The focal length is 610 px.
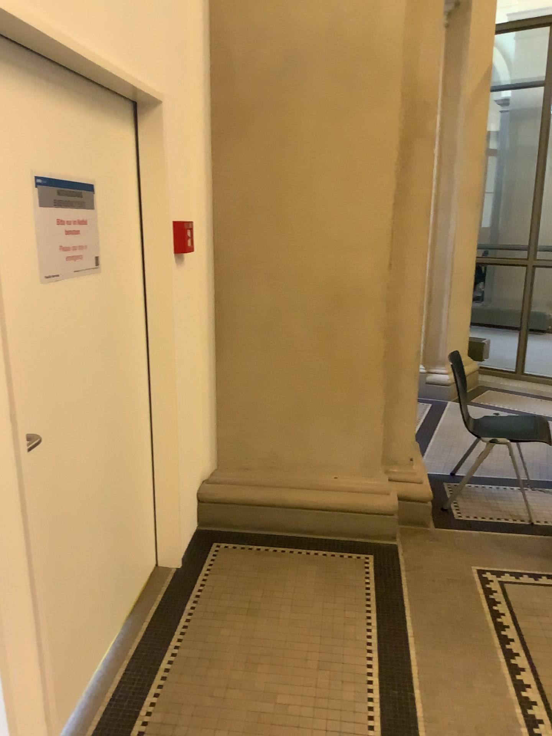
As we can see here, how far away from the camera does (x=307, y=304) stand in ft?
9.63

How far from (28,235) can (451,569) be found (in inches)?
89.6

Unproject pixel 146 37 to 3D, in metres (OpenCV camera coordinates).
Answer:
(-0.46, -1.14, 2.17)

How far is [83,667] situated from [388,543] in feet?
5.05

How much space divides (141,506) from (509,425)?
1.95 m

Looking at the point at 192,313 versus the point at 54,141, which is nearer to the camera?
the point at 54,141

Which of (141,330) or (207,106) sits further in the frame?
(207,106)

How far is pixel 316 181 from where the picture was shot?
9.16 ft

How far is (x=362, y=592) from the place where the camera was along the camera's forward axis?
2629mm

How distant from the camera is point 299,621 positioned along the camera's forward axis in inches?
95.9

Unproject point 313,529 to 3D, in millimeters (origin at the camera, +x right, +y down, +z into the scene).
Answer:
(194, 853, 3080)

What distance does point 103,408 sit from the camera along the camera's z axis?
217 centimetres

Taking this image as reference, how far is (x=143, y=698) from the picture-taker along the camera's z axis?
2041mm

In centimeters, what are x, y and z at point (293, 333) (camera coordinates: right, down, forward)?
(9, -13, 298)

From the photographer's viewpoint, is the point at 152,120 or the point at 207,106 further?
the point at 207,106

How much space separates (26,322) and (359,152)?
1.78 m

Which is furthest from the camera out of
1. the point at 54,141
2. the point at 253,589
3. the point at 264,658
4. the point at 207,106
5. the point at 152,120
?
the point at 207,106

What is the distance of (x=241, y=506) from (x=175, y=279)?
121 centimetres

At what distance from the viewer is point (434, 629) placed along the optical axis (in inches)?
94.1

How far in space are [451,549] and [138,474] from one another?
1.54 metres

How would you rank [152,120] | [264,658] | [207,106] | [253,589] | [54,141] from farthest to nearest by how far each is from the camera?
[207,106]
[253,589]
[152,120]
[264,658]
[54,141]

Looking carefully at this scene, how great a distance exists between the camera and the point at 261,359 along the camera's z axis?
119 inches

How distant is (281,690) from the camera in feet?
6.82
